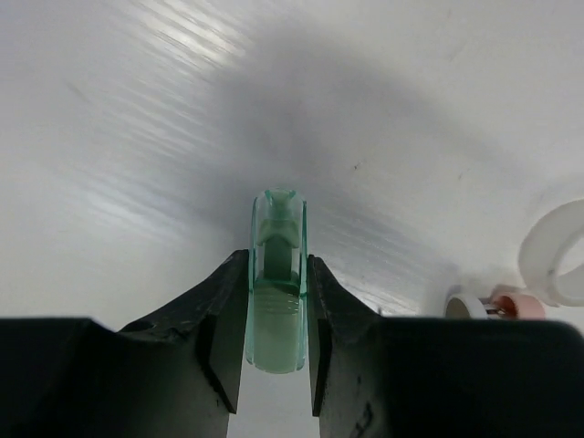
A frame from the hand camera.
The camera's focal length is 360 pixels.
the surface at (281, 296) depth value: 0.139 m.
viewer distance to the surface at (281, 355): 0.146 m.
estimated depth of the surface at (161, 108): 0.145 m.
camera depth of the surface at (432, 106): 0.155 m.
real distance the surface at (161, 108) to the surface at (432, 106): 0.115 m.
measured depth of the surface at (77, 199): 0.154 m.
